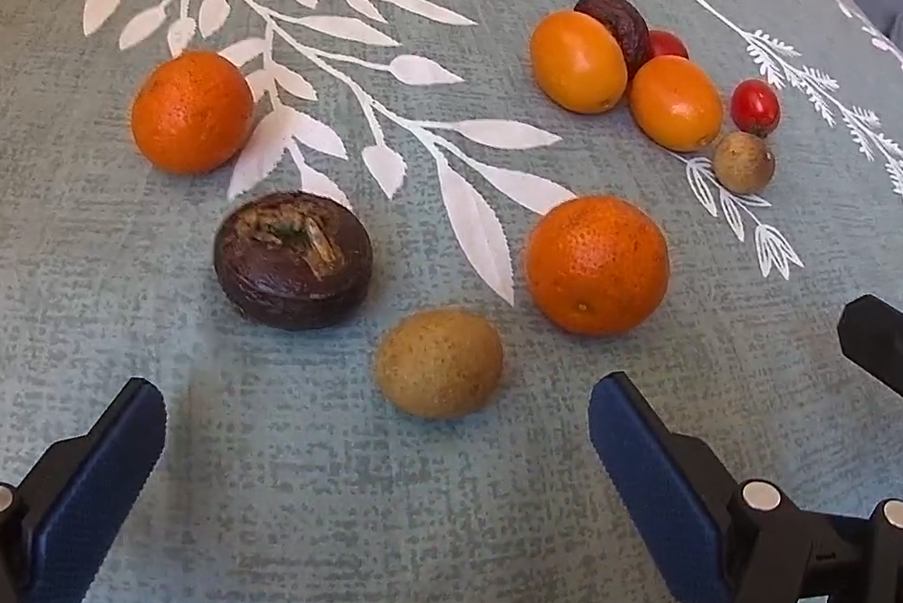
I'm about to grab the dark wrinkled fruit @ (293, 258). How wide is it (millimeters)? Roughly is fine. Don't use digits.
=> Thirty-eight millimetres.
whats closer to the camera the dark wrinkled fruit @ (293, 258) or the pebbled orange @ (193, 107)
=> The dark wrinkled fruit.
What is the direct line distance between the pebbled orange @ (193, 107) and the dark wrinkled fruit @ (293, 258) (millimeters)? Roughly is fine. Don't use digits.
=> Fifty-seven millimetres.
